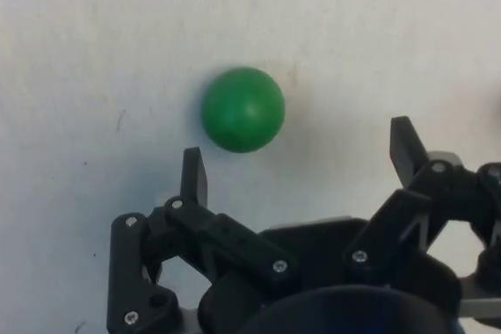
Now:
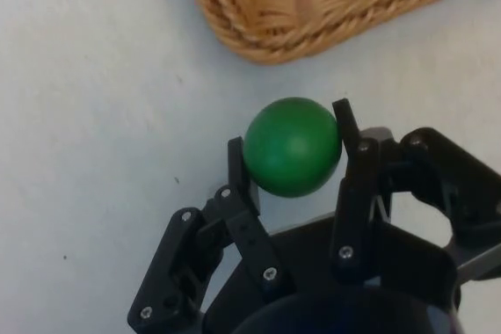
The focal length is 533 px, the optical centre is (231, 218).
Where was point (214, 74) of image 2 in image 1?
out of view
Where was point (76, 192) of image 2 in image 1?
out of view
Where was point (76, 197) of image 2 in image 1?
out of view
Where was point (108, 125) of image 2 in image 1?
out of view
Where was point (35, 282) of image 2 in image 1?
out of view
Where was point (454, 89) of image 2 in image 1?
out of view
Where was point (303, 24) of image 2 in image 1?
out of view
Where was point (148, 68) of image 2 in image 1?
out of view
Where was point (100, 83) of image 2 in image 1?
out of view
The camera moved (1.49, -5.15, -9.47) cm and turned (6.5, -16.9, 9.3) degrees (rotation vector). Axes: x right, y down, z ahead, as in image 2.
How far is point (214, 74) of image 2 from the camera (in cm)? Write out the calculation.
Same point in image 1: out of view, so can't triangulate
Depth ≈ 32.8 cm
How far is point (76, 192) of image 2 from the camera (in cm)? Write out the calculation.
Same point in image 1: out of view, so can't triangulate
Depth ≈ 37.9 cm
